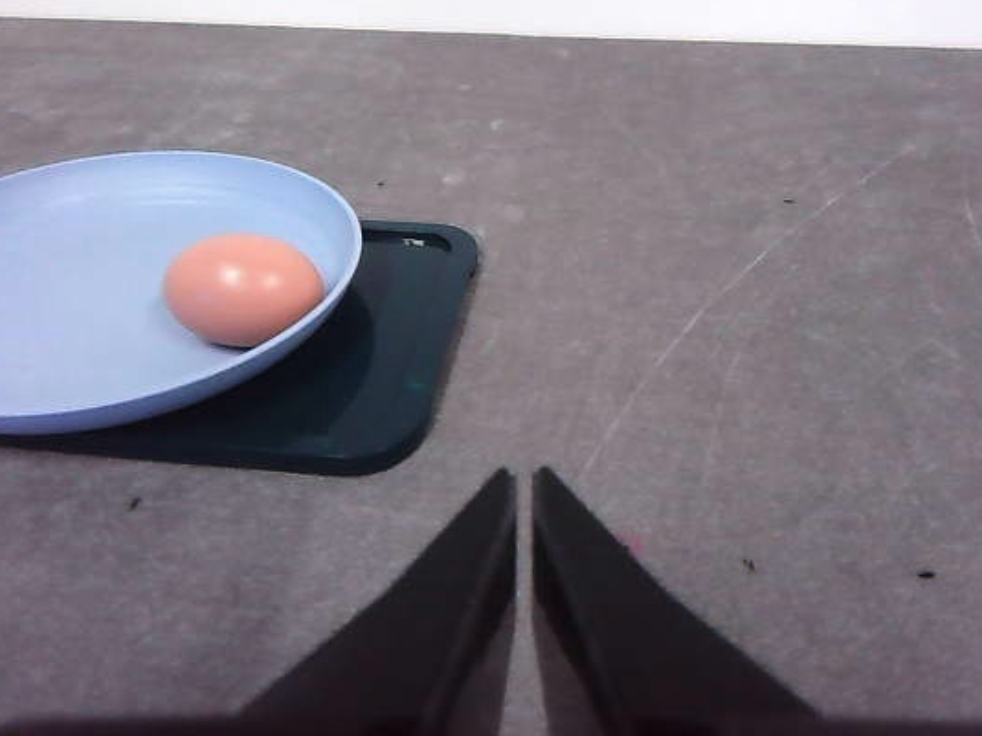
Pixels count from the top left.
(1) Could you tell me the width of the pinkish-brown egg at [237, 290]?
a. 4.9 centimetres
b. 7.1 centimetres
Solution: a
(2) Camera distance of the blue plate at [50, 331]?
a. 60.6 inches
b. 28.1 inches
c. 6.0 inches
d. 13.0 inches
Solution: d
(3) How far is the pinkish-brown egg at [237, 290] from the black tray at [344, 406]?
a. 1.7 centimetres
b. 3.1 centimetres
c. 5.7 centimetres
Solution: c
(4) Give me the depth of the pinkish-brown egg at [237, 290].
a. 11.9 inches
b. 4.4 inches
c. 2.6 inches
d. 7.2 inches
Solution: a
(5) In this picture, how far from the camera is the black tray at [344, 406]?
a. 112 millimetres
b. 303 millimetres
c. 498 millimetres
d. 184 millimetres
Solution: b
